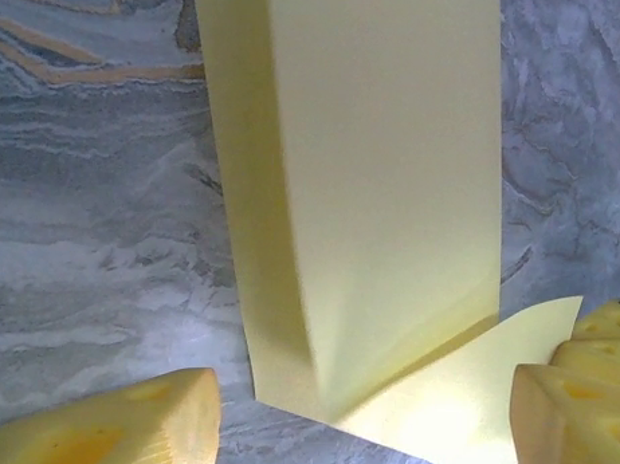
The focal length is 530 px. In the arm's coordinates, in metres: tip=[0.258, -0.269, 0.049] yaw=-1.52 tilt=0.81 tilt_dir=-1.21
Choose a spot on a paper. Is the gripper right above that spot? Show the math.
Paper: at (350, 22)
Where the gripper would land: (256, 333)
Gap right in the image ≈ 0.024 m
Gap up in the image ≈ 0.067 m
Image right, in the arm's axes = (cos(yaw), sin(yaw)) = (cos(-1.52), sin(-1.52)) = (0.051, -0.999)
Image up, in the arm's axes = (-sin(yaw), cos(yaw)) = (0.999, 0.051)
Move = gap right · image right + gap up · image up = 0.024 · (0.051, -0.999) + 0.067 · (0.999, 0.051) = (0.068, -0.021) m
Goal = tip + move = (0.258, -0.269) + (0.068, -0.021) = (0.326, -0.290) m
Length of the move = √(0.068² + (-0.021)²) = 0.071 m
Lined up (within 0.02 m)? 0.071 ≥ 0.02, so no
